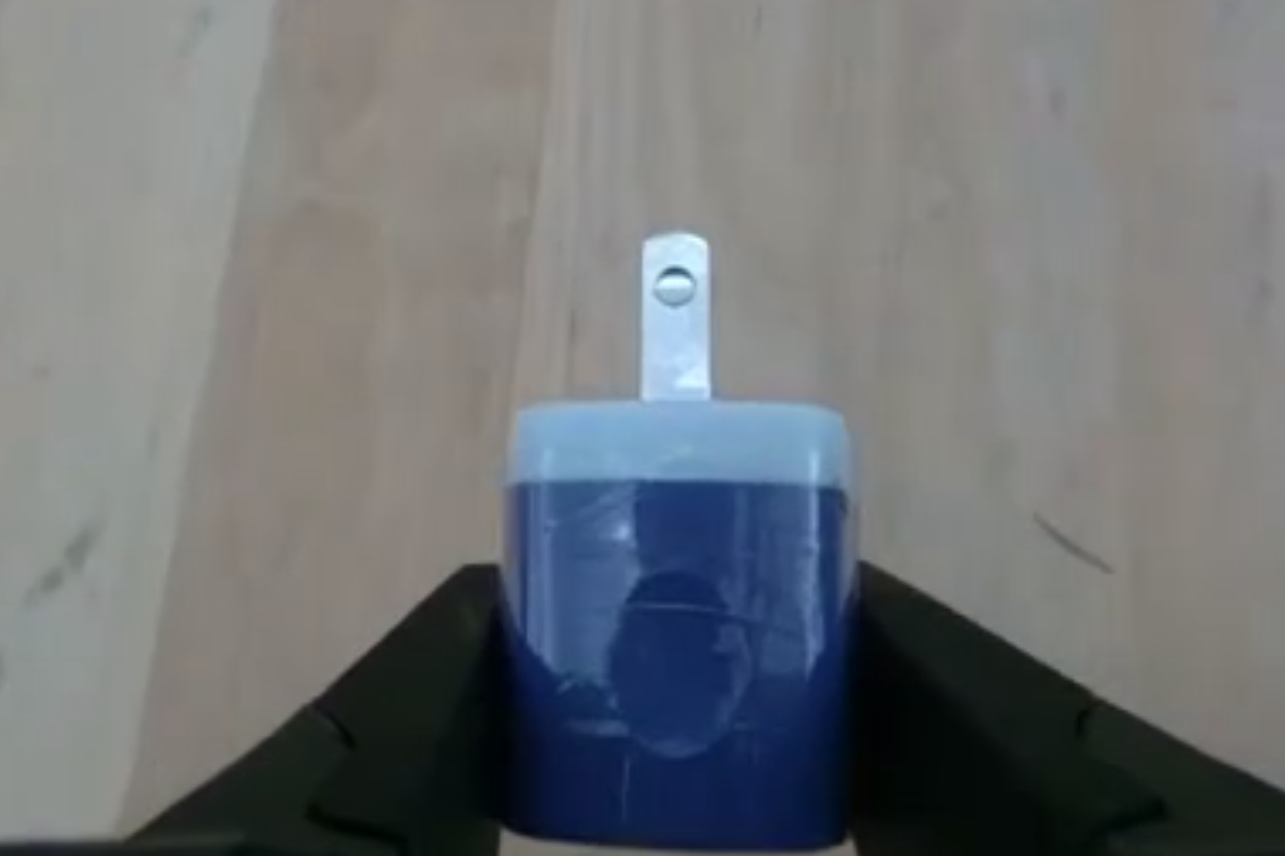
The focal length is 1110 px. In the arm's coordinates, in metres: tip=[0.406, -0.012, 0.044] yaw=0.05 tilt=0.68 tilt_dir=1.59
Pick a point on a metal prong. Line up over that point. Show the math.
Metal prong: at (678, 334)
Spot straight below the gripper: (654, 602)
Error right in the image ≈ 0.000 m
Error up in the image ≈ 0.020 m
Image right, in the arm's axes = (cos(yaw), sin(yaw)) = (cos(0.05), sin(0.05)) = (0.999, 0.050)
Image up, in the arm's axes = (-sin(yaw), cos(yaw)) = (-0.050, 0.999)
Move = error right × image right + error up × image up = 0.000 × (0.999, 0.050) + 0.020 × (-0.050, 0.999) = (-0.001, 0.020) m
New position = tip + move = (0.406, -0.012) + (-0.001, 0.020) = (0.405, 0.008) m
Distance to move = √((-0.001)² + 0.020²) = 0.02002 m
Lined up already (within 0.02 m)? 0.02002 ≥ 0.02, so no
